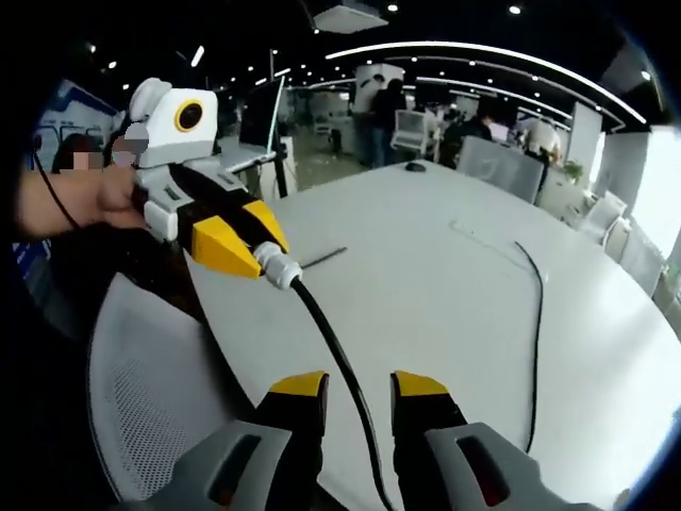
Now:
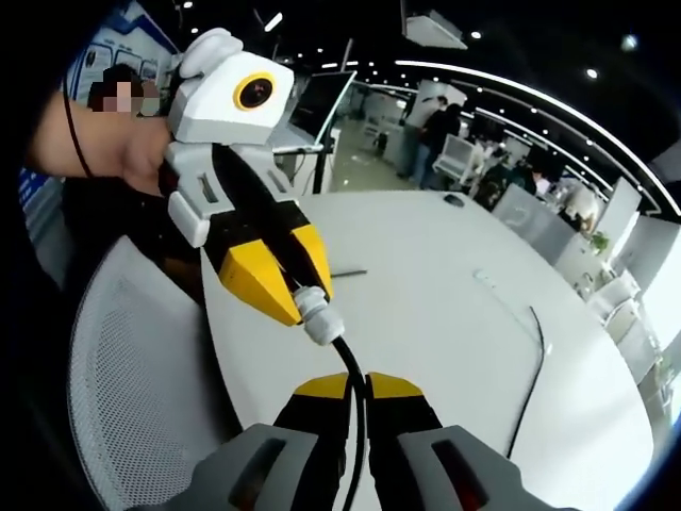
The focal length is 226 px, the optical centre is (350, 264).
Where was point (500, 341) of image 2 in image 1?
[493, 277]
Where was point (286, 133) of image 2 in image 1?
[240, 152]
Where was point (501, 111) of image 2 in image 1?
[441, 73]
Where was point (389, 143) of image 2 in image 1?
[343, 135]
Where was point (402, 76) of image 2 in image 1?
[336, 68]
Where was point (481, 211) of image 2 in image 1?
[445, 170]
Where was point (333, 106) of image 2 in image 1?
[273, 114]
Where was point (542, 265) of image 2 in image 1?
[521, 205]
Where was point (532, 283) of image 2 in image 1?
[512, 220]
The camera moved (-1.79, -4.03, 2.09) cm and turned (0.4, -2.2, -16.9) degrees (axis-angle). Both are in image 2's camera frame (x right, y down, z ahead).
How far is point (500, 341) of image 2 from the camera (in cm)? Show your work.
Same point in image 1: (493, 277)
Lens distortion: too large to triangulate
Estimated depth ≈ 36.9 cm
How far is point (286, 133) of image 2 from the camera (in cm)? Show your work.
Same point in image 1: (240, 152)
Lens distortion: too large to triangulate
Estimated depth ≈ 63.8 cm
